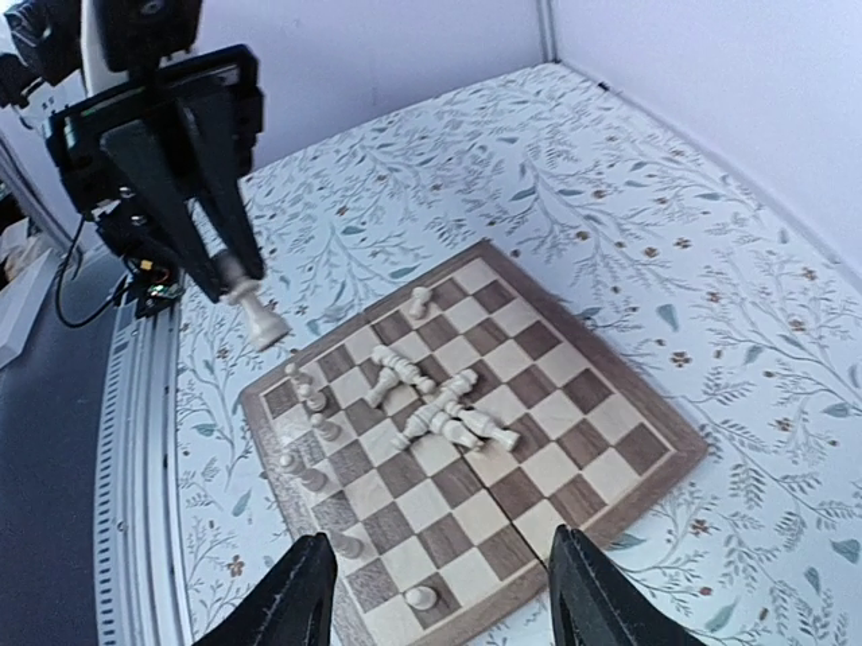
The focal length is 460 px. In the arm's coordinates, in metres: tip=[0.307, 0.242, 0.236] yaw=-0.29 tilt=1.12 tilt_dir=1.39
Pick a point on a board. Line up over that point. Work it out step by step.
Board: pixel (455, 521)
Spot straight below the gripper: (508, 599)
Error right in the image ≈ -0.033 m
Error up in the image ≈ 0.057 m
Image right, in the arm's axes = (cos(yaw), sin(yaw)) = (cos(-0.29), sin(-0.29)) = (0.958, -0.286)
Image up, in the arm's axes = (-sin(yaw), cos(yaw)) = (0.286, 0.958)
Move = error right × image right + error up × image up = -0.033 × (0.958, -0.286) + 0.057 × (0.286, 0.958) = (-0.015, 0.064) m
Target = tip + move = (0.307, 0.242) + (-0.015, 0.064) = (0.292, 0.306) m
Distance to move = √((-0.015)² + 0.064²) = 0.066 m
Lined up before moving (within 0.02 m)? 0.066 ≥ 0.02, so no
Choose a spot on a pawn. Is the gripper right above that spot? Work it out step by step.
Pawn: pixel (327, 429)
Spot straight below the gripper: (508, 599)
Error right in the image ≈ -0.132 m
Error up in the image ≈ 0.135 m
Image right, in the arm's axes = (cos(yaw), sin(yaw)) = (cos(-0.29), sin(-0.29)) = (0.958, -0.286)
Image up, in the arm's axes = (-sin(yaw), cos(yaw)) = (0.286, 0.958)
Move = error right × image right + error up × image up = -0.132 × (0.958, -0.286) + 0.135 × (0.286, 0.958) = (-0.088, 0.167) m
Target = tip + move = (0.307, 0.242) + (-0.088, 0.167) = (0.219, 0.409) m
Distance to move = √((-0.088)² + 0.167²) = 0.189 m
Lined up (within 0.02 m)? 0.189 ≥ 0.02, so no
